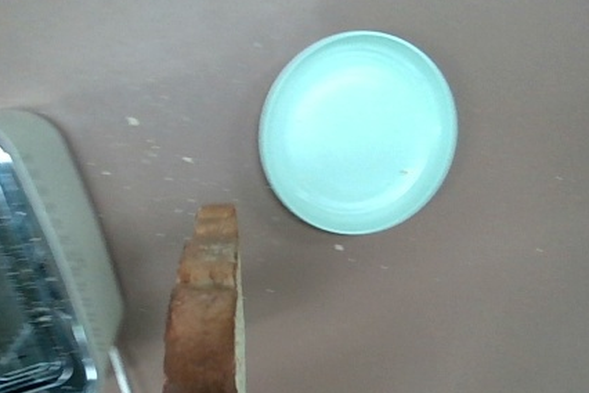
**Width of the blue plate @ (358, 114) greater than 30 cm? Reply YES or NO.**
NO

